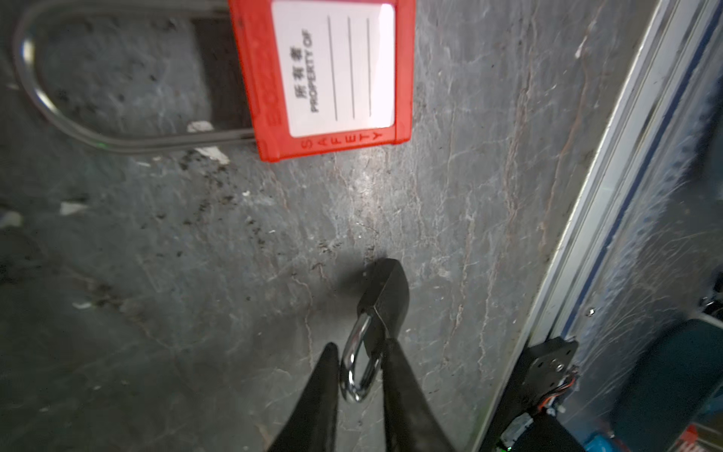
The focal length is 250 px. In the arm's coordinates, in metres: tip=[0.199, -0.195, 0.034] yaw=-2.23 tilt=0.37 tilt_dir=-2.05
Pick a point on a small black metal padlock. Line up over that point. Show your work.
Small black metal padlock: at (382, 306)
Going straight down, the gripper lands at: (337, 308)
Gap right in the picture ≈ 0.012 m
Gap up in the picture ≈ 0.014 m
Picture right, in the arm's axes = (cos(yaw), sin(yaw)) = (cos(-2.23), sin(-2.23)) = (-0.612, -0.790)
Picture up, in the arm's axes = (-sin(yaw), cos(yaw)) = (0.790, -0.612)
Move = gap right * picture right + gap up * picture up = 0.012 * (-0.612, -0.790) + 0.014 * (0.790, -0.612) = (0.004, -0.018) m
Goal = tip + move = (0.199, -0.195) + (0.004, -0.018) = (0.203, -0.213) m
Length of the move = sqrt(0.004^2 + (-0.018)^2) = 0.018 m
Lined up before the move (within 0.02 m)? 0.018 < 0.02, so yes
